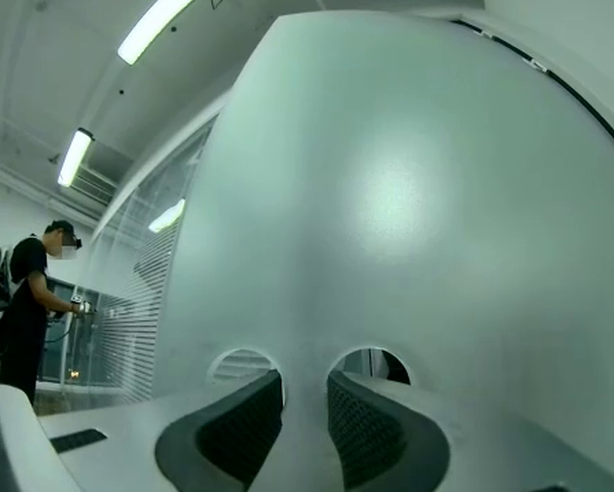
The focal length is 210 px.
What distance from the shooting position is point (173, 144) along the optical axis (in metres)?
1.38

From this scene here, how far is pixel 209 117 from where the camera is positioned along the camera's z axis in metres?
1.17

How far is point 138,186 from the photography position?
1.55 m

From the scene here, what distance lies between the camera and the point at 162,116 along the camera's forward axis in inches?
87.66

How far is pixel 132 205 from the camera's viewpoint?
1438 mm
